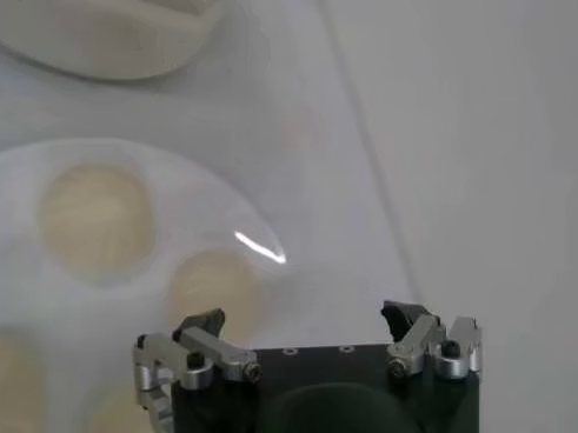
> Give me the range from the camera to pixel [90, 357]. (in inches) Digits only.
10.5
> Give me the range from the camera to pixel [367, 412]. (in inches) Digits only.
4.9
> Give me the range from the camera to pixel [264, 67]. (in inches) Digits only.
18.8
